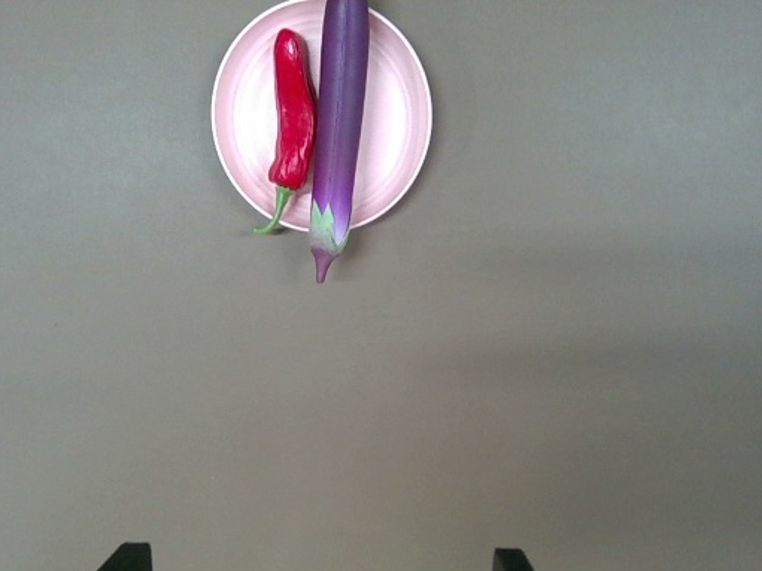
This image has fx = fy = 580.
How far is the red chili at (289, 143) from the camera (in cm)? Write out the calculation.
Physical size ≈ 15.1 cm
Edges: (282, 213), (300, 36)
Size in the image = sqrt((300 - 282)^2 + (213 - 36)^2) = 178 px
Distance from the camera = focal length * physical size / size in the image = 580 * 15.1 / 178 = 49.2 cm
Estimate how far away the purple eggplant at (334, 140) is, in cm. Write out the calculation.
Physical size ≈ 3.6 cm
Edges: (317, 139), (358, 142)
Size in the image = sqrt((358 - 317)^2 + (142 - 139)^2) = 41 px
Distance from the camera = focal length * physical size / size in the image = 580 * 3.6 / 41 = 50.9 cm
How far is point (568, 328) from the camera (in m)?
0.595
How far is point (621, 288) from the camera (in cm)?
58.2
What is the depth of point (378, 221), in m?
0.567
